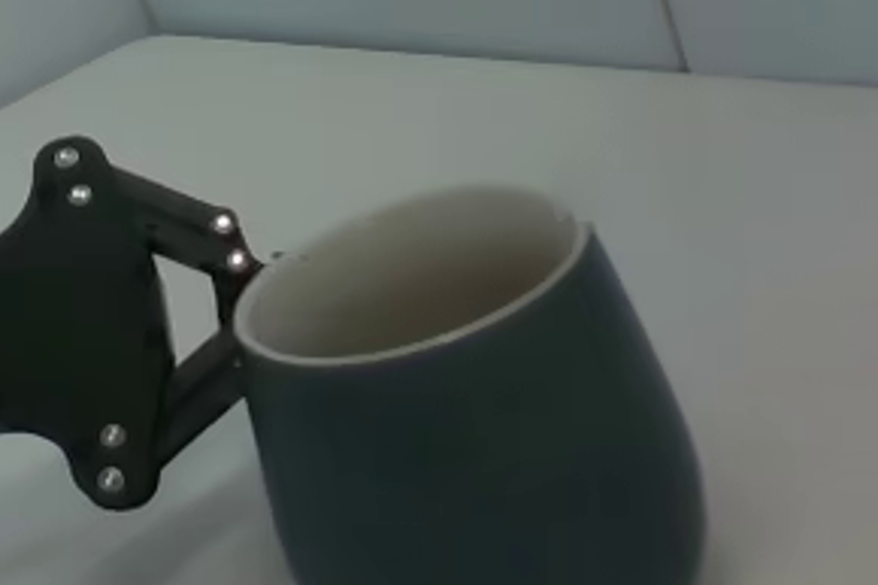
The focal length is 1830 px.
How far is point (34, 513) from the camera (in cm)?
55.0
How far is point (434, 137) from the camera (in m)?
0.716
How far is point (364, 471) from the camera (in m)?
0.382
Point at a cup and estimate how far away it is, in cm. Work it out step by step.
Pixel: (498, 459)
Opposite edges: (281, 529), (663, 376)
Span in pixels = sqrt((663 - 281)^2 + (529 - 376)^2) = 412 px
Physical span ≈ 9.0 cm
Distance = focal length * physical span / span in pixels = 1830 * 9.0 / 412 = 40.0 cm
